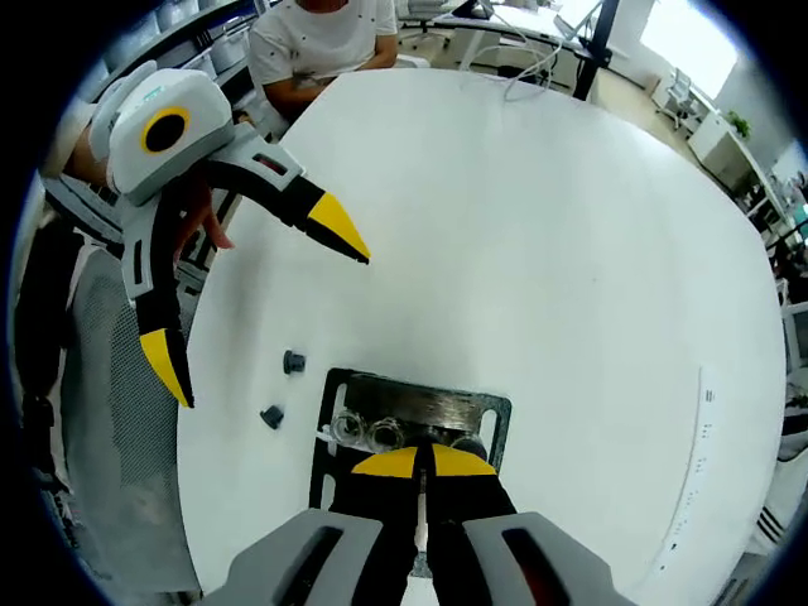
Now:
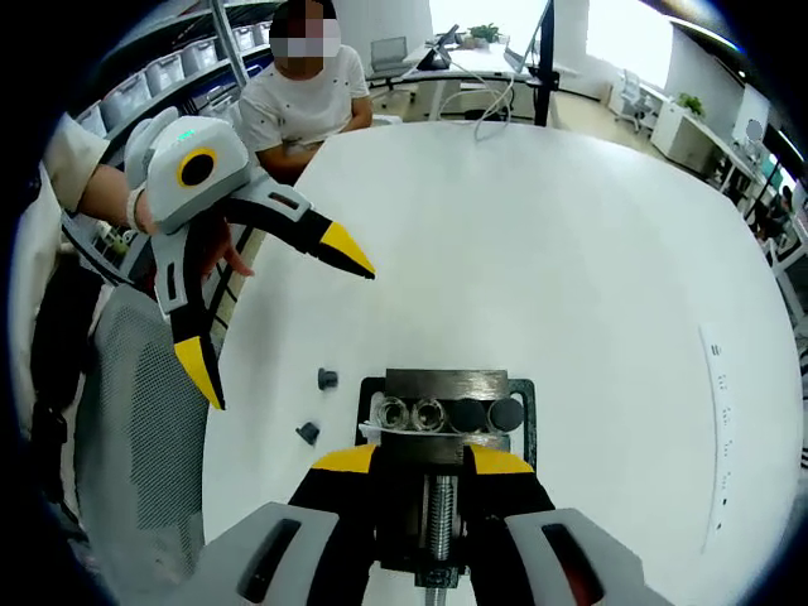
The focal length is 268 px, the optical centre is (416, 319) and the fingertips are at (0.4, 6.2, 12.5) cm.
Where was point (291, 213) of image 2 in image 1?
[276, 181]
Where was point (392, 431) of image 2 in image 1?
[346, 445]
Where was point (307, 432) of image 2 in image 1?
[271, 416]
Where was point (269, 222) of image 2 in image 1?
[253, 189]
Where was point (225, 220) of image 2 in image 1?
[205, 183]
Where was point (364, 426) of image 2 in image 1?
[321, 434]
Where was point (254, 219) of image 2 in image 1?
[236, 184]
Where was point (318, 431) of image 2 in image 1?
[282, 416]
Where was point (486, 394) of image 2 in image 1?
[454, 423]
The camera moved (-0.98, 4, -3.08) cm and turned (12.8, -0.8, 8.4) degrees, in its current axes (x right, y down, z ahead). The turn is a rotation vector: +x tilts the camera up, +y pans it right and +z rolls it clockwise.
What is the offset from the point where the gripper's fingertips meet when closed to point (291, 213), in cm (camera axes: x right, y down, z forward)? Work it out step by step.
In image 1: (276, 181)
Lens distortion: too large to triangulate
Depth by eye ≈ 16.8 cm
Right of the camera ≈ -9.1 cm
Down from the camera ≈ -7.7 cm
Offset = (right, down, depth) - fingertips = (-9.1, -7.7, 16.8) - (0.4, 6.2, 12.5) = (-9.5, -13.9, 4.3) cm
Would closing now pinch that exact spot? no
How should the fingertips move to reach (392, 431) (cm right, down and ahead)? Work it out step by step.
In image 1: (346, 445)
Lens distortion: too large to triangulate
Depth by eye ≈ 15.1 cm
Right of the camera ≈ -1.5 cm
Down from the camera ≈ 6.7 cm
Offset = (right, down, depth) - fingertips = (-1.5, 6.7, 15.1) - (0.4, 6.2, 12.5) = (-1.9, 0.5, 2.6) cm
Would closing now pinch that exact spot? no
